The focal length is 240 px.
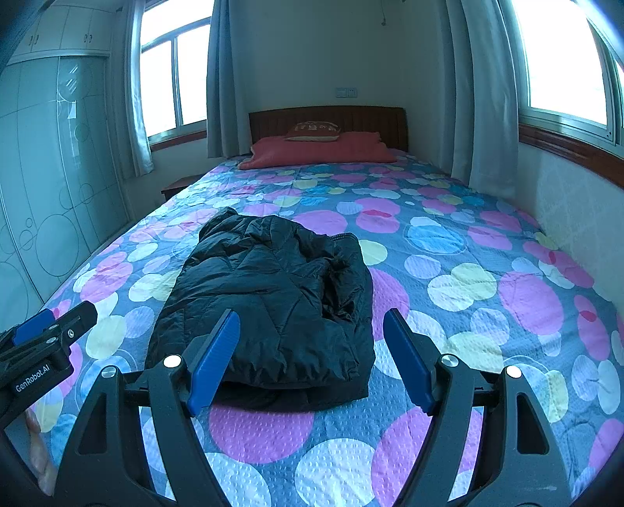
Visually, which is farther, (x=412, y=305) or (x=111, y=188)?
(x=111, y=188)

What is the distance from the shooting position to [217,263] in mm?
304

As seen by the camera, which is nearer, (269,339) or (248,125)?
(269,339)

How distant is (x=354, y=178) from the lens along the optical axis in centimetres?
100.3

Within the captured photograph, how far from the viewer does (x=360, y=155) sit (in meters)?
1.34

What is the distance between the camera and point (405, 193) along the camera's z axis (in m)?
0.81

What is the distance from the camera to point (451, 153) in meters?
0.88

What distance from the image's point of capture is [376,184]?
896 mm

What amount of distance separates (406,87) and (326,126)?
0.80 metres

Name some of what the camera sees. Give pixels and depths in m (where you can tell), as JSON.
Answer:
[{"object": "spotted bedspread", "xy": [467, 280], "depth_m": 0.382}, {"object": "headboard", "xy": [327, 121]}]

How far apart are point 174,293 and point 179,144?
6.665 feet

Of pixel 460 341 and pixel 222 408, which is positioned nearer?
pixel 222 408

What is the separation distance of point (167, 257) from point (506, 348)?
27.48 inches

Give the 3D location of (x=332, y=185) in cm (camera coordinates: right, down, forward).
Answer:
(7.8, -26.6, 91.4)

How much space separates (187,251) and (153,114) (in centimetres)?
214.0

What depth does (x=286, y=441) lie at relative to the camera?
0.19 metres

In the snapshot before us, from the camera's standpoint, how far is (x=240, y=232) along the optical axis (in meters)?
0.37

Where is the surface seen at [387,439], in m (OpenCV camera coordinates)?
(0.074, 0.186, 0.177)
